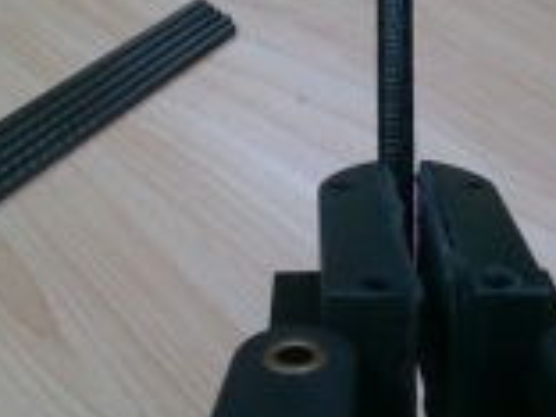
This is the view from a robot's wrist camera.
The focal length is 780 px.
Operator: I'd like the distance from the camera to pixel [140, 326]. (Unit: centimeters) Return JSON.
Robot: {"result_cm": 22.9}
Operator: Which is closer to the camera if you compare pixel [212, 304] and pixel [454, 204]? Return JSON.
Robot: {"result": "pixel [454, 204]"}
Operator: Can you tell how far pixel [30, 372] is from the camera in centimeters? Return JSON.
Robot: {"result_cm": 22.4}
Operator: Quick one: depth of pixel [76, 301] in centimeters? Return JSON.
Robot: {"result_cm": 23.5}
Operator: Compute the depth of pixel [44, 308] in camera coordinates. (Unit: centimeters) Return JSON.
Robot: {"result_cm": 23.4}
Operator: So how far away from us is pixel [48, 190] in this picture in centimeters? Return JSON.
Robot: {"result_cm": 25.8}
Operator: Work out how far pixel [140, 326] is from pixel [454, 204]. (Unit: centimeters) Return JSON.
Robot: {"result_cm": 15.2}
